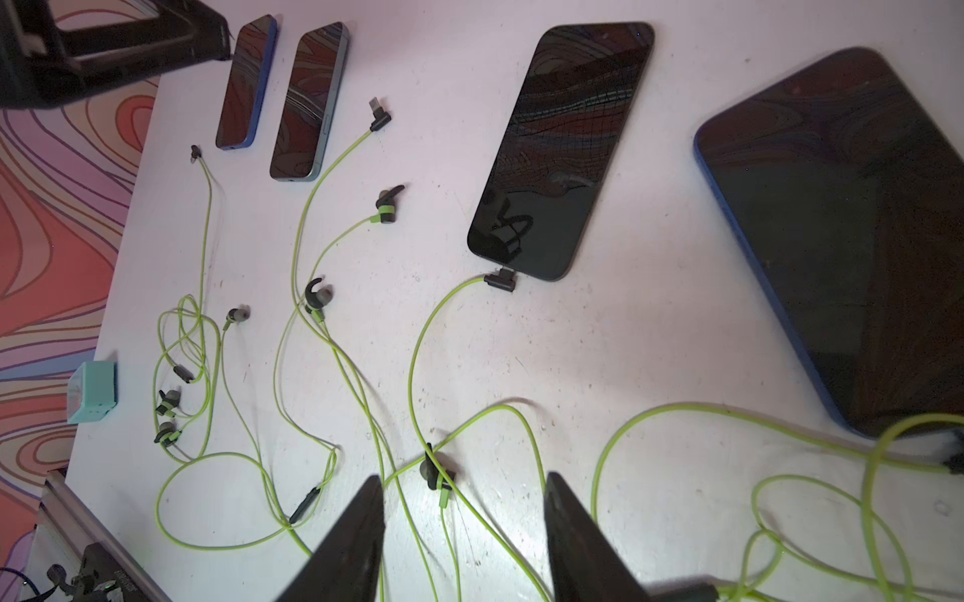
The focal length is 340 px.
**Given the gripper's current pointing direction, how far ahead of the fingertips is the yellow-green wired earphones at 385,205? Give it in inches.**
8 in

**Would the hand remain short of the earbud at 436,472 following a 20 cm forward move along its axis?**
no

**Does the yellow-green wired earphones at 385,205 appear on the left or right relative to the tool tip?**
left

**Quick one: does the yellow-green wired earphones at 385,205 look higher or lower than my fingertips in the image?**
higher

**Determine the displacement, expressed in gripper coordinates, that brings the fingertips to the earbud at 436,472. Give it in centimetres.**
2 cm left, 10 cm down, 8 cm forward

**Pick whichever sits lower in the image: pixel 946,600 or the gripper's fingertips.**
pixel 946,600

